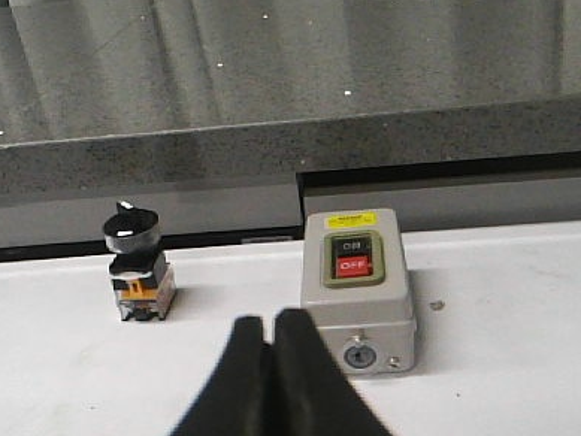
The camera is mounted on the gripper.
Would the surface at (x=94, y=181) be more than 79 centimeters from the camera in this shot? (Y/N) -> N
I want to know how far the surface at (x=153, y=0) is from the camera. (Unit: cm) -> Approximately 99.1 centimeters
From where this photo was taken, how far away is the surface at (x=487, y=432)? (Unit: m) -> Approximately 0.360 meters
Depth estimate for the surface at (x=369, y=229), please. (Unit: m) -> Approximately 0.436 meters
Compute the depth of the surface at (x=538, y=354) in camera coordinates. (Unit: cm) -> Approximately 40.4 centimeters
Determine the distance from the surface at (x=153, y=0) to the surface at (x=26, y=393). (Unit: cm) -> Approximately 69.5 centimeters
